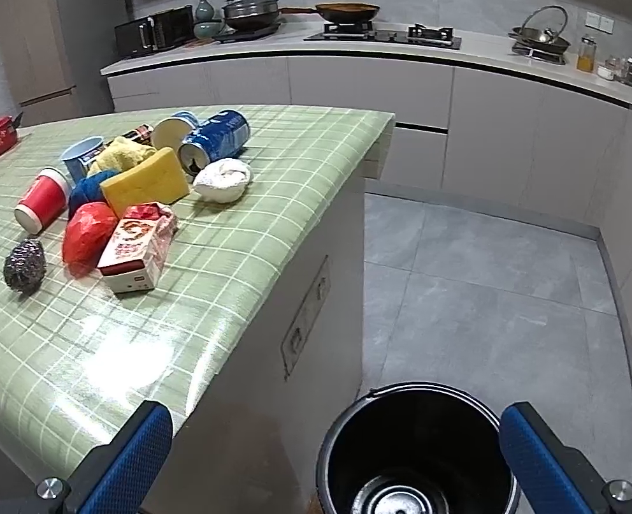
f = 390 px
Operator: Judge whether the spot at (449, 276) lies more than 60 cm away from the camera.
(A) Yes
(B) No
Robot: A
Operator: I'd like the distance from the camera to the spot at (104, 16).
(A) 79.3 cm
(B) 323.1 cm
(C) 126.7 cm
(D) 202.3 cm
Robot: D
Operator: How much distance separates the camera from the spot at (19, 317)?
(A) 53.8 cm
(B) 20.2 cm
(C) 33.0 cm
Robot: C
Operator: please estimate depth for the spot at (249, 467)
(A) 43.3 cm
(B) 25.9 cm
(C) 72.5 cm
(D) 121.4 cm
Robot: A
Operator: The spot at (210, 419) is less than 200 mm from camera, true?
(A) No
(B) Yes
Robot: A
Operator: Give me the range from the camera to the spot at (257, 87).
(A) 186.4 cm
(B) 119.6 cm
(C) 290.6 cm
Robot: A
